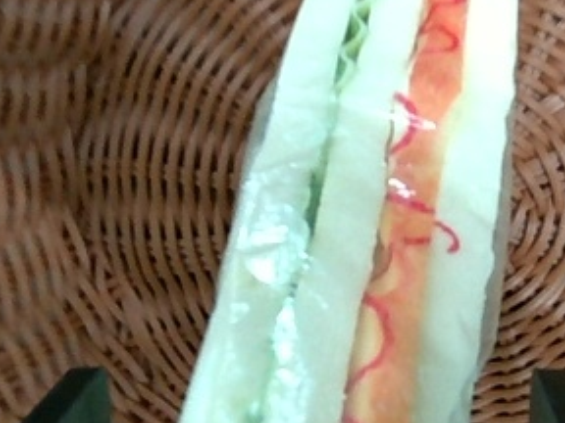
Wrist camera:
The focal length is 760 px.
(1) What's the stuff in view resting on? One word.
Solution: Wicker
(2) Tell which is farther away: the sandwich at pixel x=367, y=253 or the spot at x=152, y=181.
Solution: the spot at x=152, y=181
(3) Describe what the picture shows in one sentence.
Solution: A close-up of plastic-wrapped white-bread sandwiches, one with a green filling and one with an orange filling and red squiggles, lying on brown wickerwork.
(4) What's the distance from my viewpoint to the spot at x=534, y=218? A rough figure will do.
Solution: 216 mm
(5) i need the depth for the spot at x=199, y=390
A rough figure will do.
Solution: 133 mm
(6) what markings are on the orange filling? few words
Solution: Thin red squiggly lines
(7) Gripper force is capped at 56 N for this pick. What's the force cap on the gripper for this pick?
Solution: The gripper force is capped at 56 N.
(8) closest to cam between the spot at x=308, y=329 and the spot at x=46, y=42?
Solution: the spot at x=308, y=329
